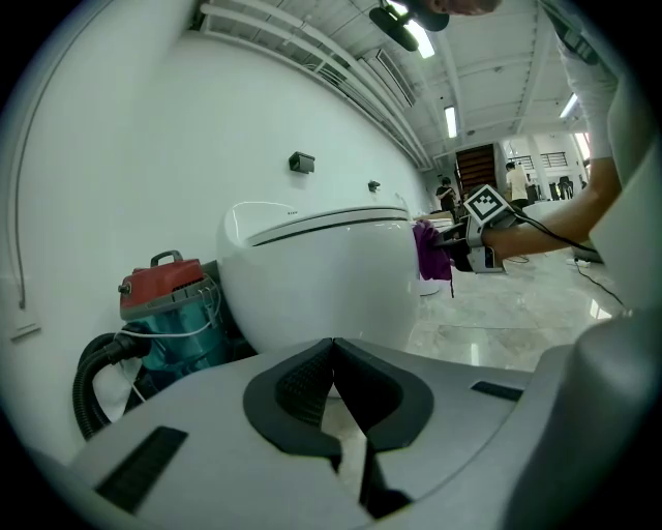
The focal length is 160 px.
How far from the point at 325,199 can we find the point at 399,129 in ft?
9.520

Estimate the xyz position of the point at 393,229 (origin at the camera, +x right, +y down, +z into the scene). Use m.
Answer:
(0.104, -0.055, 0.244)

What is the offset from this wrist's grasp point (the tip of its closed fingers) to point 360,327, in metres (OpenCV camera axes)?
(0.043, 0.055, 0.139)

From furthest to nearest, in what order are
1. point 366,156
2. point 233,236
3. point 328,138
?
point 366,156
point 328,138
point 233,236

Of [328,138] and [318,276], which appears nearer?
[318,276]

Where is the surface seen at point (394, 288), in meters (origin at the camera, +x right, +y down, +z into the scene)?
(0.111, 0.044, 0.257)

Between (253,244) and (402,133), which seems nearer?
(253,244)

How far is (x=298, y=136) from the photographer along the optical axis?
1.122 meters

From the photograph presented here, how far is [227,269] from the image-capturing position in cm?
38.7

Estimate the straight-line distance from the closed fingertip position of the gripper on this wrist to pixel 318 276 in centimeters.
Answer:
13.5

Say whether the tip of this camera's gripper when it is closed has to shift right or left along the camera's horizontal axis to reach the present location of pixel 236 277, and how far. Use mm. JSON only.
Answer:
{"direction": "left", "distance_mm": 236}

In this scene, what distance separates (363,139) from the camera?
6.353 ft

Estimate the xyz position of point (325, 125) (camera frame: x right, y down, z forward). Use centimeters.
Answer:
(-5.1, -147.9, 137.3)

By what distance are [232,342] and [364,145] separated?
2.607 m

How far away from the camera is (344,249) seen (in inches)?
8.92

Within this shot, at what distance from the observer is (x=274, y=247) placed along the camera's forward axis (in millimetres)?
260

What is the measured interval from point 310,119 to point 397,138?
289.4cm

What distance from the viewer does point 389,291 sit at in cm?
25.3

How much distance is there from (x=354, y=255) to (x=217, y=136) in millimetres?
1156

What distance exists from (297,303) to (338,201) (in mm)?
1351

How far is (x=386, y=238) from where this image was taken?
23.7 centimetres

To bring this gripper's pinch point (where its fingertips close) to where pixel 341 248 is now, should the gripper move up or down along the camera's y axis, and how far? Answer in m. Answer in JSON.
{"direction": "up", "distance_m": 0.074}

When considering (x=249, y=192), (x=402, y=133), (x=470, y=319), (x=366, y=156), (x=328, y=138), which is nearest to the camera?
(x=470, y=319)

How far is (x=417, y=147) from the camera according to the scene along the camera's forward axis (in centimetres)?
326.4

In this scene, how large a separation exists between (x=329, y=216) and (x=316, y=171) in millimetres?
1258

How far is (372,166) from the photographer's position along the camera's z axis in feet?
6.655

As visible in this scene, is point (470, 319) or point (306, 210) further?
point (306, 210)
